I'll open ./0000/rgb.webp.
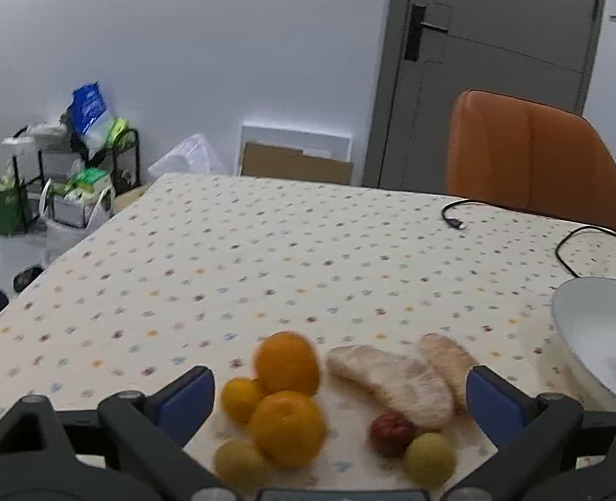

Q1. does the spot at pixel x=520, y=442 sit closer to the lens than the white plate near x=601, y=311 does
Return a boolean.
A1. true

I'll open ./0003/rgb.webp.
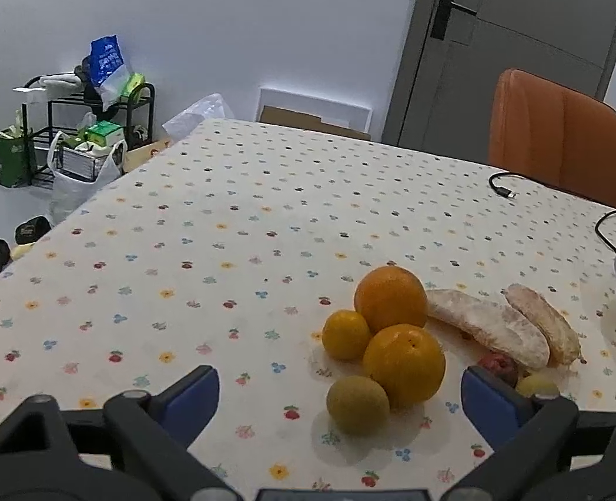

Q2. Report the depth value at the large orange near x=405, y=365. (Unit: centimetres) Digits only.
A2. 18.9

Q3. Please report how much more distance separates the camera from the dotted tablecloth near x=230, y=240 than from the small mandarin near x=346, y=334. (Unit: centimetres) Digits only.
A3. 9.4

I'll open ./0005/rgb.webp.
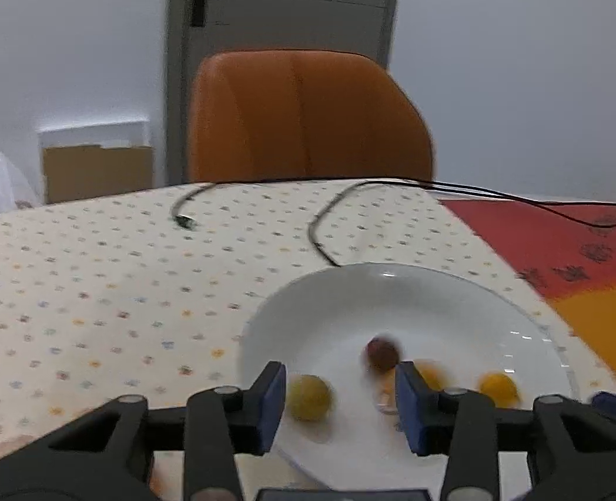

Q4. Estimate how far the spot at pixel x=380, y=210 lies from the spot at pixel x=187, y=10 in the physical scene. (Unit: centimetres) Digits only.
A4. 133.9

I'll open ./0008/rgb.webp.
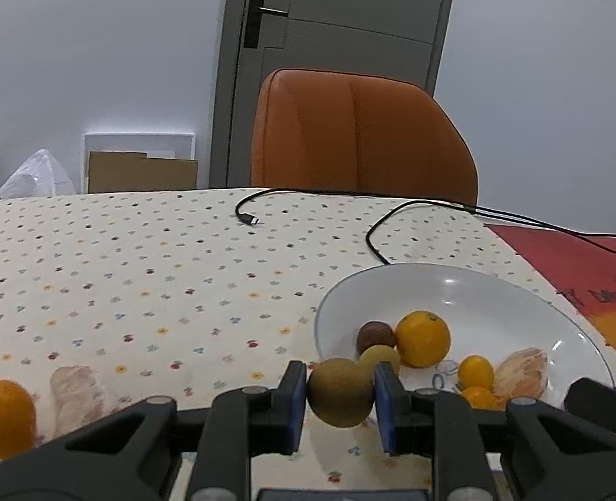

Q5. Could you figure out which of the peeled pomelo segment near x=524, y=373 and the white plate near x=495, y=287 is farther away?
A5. white plate

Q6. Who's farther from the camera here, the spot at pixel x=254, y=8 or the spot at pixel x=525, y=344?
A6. spot at pixel x=254, y=8

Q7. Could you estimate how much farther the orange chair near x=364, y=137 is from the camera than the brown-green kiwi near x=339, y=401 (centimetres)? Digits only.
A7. 64.3

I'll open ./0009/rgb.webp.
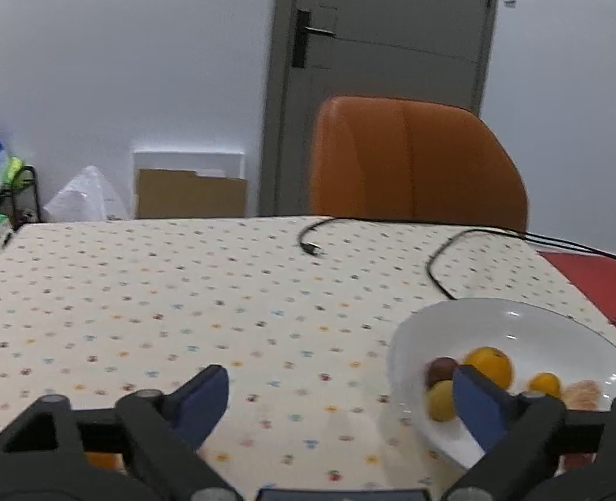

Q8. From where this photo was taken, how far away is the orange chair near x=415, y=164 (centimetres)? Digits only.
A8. 77.4

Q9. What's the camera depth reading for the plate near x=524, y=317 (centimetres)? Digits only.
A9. 34.2

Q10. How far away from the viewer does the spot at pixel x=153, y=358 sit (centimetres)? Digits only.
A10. 31.7

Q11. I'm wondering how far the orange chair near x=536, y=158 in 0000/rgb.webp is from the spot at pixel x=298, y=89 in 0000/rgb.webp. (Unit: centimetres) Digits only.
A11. 117.0

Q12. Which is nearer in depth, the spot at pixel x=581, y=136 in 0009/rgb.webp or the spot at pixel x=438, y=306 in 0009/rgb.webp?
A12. spot at pixel x=438, y=306 in 0009/rgb.webp

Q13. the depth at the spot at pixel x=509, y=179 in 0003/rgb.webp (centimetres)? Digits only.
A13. 56.7

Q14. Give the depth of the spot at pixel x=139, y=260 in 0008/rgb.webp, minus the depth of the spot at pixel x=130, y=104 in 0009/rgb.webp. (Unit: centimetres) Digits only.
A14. -121.1

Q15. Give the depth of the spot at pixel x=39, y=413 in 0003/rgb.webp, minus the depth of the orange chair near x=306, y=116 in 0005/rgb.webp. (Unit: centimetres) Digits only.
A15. -65.6

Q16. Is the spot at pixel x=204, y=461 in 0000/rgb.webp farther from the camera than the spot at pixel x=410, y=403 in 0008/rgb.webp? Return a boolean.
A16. true

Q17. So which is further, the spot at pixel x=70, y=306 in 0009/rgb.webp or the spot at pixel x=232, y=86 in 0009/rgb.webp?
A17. spot at pixel x=232, y=86 in 0009/rgb.webp

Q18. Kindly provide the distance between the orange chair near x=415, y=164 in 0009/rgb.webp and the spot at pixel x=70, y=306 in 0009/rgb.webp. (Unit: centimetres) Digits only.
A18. 62.1

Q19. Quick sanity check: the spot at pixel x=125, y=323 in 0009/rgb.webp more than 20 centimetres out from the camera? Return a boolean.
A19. true

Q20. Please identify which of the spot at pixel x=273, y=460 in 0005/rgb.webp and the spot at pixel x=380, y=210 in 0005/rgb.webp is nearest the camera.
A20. spot at pixel x=273, y=460 in 0005/rgb.webp

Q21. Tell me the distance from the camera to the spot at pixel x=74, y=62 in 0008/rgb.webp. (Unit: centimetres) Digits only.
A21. 143.3

